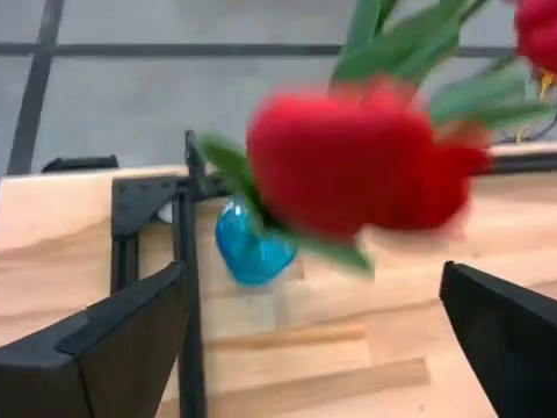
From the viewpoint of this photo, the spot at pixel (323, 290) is 37.2 cm away.
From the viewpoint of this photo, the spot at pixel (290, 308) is 36.2 cm away.
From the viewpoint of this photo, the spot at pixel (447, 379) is 34.6 cm away.
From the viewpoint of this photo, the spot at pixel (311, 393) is 33.1 cm away.
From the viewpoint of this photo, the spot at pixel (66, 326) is 6.8 cm away.
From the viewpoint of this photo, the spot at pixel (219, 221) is 29.9 cm away.
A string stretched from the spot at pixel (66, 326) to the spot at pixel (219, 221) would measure 23.1 cm.
